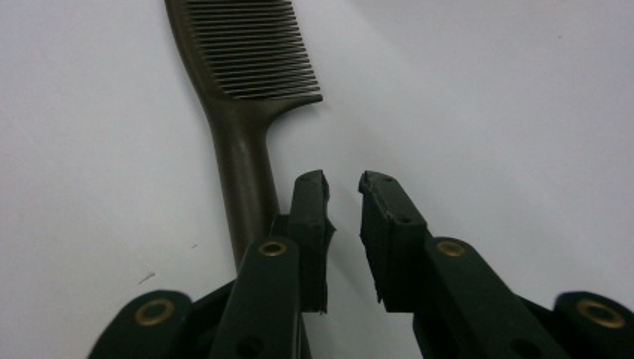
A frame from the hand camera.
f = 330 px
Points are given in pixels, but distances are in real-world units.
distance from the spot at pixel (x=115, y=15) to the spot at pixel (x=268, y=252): 13 cm
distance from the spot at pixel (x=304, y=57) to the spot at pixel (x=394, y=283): 10 cm
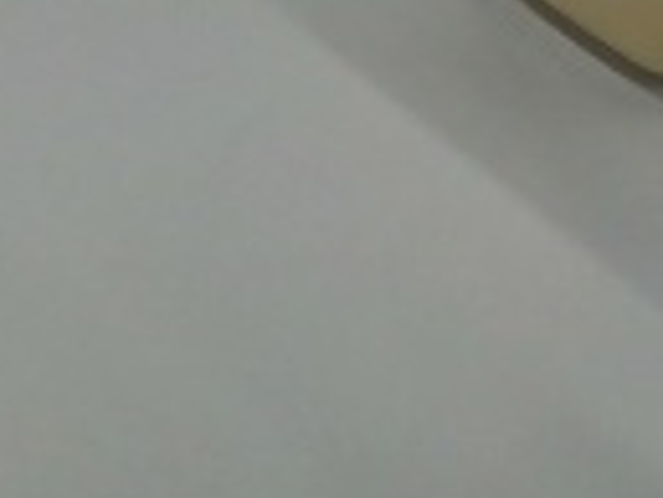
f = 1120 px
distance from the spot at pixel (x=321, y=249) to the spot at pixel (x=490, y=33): 8 cm
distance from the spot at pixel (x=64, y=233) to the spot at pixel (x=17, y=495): 6 cm
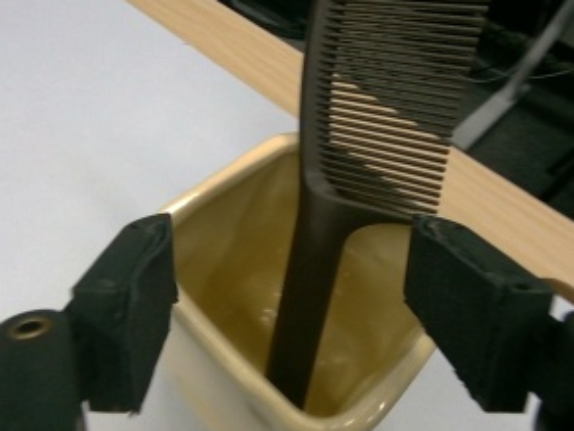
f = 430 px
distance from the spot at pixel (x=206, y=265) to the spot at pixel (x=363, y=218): 7 cm
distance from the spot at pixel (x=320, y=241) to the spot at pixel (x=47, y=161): 22 cm
